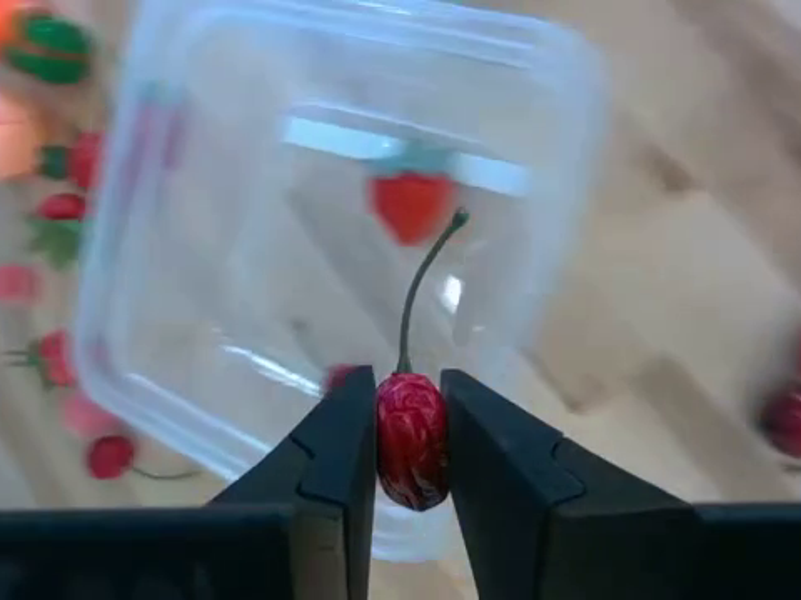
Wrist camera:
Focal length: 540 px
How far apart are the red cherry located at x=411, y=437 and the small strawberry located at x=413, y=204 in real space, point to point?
15 centimetres.
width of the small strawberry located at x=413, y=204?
3 centimetres.
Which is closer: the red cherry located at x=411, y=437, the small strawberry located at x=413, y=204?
The red cherry.
